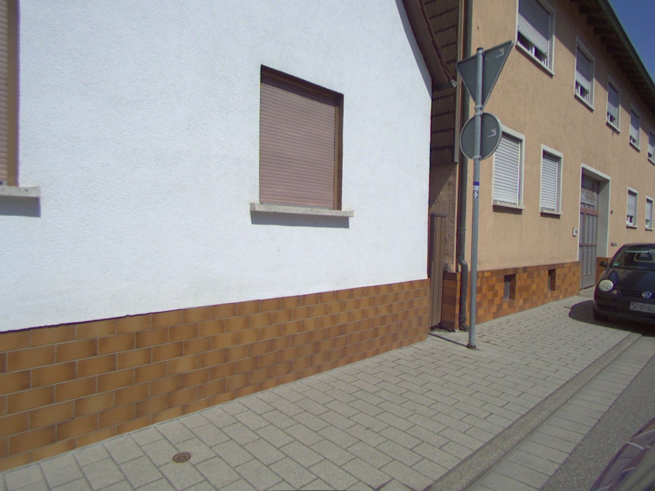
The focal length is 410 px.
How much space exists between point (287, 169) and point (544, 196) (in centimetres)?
741

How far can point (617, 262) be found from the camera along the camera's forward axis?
26.2ft

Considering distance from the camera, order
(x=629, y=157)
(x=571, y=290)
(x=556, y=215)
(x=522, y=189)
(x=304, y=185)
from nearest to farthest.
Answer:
(x=304, y=185) → (x=522, y=189) → (x=556, y=215) → (x=571, y=290) → (x=629, y=157)

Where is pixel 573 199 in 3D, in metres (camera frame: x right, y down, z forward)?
(6.14, -1.10, 10.39)

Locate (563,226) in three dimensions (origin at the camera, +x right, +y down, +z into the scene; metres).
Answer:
(5.63, -0.44, 9.92)

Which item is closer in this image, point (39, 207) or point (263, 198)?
point (39, 207)

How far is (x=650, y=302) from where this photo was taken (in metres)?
6.87

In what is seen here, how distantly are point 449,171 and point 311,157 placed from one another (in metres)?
3.05

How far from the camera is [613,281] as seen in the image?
7398 millimetres

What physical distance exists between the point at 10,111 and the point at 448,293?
5.65m

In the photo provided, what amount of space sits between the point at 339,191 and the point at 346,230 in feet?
1.35

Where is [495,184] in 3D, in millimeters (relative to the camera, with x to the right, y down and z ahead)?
(2917, -1029, 7190)

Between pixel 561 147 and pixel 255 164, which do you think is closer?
pixel 255 164

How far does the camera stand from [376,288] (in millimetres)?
4816

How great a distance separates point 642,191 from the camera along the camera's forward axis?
55.4ft

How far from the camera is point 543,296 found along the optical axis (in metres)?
8.88

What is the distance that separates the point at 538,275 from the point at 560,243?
168cm

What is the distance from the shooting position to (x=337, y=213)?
4.27 meters

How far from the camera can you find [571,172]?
10.2 m

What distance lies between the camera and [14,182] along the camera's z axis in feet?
7.81

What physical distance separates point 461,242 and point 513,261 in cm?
224

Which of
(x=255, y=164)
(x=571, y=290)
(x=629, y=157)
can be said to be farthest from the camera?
(x=629, y=157)

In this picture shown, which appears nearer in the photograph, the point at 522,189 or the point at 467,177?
the point at 467,177
